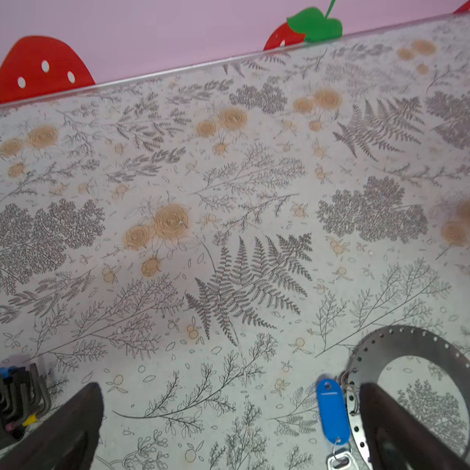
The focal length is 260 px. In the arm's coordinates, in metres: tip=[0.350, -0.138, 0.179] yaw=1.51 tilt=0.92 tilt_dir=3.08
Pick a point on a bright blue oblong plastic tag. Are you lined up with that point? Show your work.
Bright blue oblong plastic tag: at (333, 413)
Going straight down, the gripper lands at: (230, 391)
Gap right in the image ≈ 0.092 m
Gap up in the image ≈ -0.017 m
Image right, in the arm's axes = (cos(yaw), sin(yaw)) = (cos(1.51), sin(1.51)) = (0.061, 0.998)
Image up, in the arm's axes = (-sin(yaw), cos(yaw)) = (-0.998, 0.061)
Move = gap right × image right + gap up × image up = 0.092 × (0.061, 0.998) + (-0.017) × (-0.998, 0.061) = (0.023, 0.091) m
Target = tip + move = (0.350, -0.138) + (0.023, 0.091) = (0.373, -0.047) m
Distance to move = √(0.023² + 0.091²) = 0.094 m
Lined up (within 0.02 m)? 0.094 ≥ 0.02, so no
